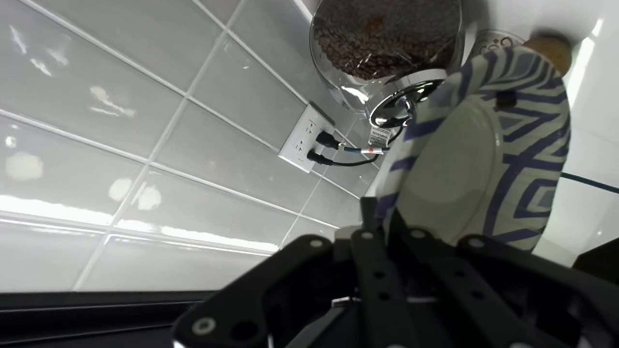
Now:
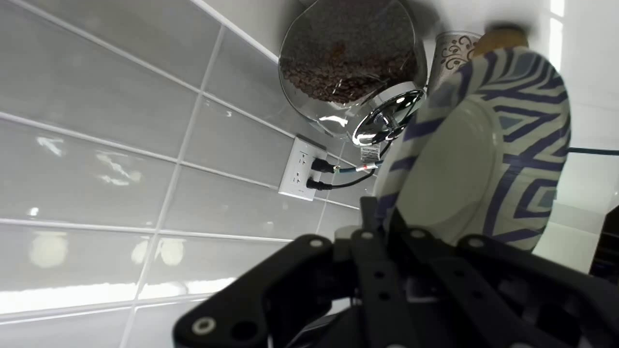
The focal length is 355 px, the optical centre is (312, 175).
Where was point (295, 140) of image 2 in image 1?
[307, 107]
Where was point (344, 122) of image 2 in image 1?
[364, 97]
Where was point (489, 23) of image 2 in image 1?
[537, 29]
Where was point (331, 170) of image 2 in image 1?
[335, 146]
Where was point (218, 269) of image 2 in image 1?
[202, 218]
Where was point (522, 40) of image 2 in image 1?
[566, 53]
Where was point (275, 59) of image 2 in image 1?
[309, 16]
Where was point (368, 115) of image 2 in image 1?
[391, 95]
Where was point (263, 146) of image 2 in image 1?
[274, 104]
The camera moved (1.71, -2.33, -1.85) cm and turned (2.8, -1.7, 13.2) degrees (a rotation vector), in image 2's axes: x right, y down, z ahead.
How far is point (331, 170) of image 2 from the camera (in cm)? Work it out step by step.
In image 1: (335, 146)
Lens distortion: small
Without the rotation = (335, 146) rotated by (-2.8, 1.7, -13.2) degrees = (340, 158)
Parallax in y = 158 - 170 = -12 px
Pixels from centre = 158 - 175 = -17 px
Depth = (focal length * move down - pixels from centre * move ahead) / parallax = (355 * (-2.33) - (-17) * (-1.85)) / (-12) = (-827.15 - 31.45) / (-12) = -858.6 / (-12) = 71.5 cm
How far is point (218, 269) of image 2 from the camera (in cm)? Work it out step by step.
In image 1: (202, 218)
Lens distortion: small
Without the rotation = (202, 218) rotated by (-2.8, 1.7, -13.2) degrees = (227, 258)
Parallax in y = 258 - 269 = -11 px
Pixels from centre = 258 - 175 = 83 px
Depth = (focal length * move down - pixels from centre * move ahead) / parallax = (355 * (-2.33) - 83 * (-1.85)) / (-11) = (-827.15 - (-153.55)) / (-11) = -673.6 / (-11) = 61.2 cm
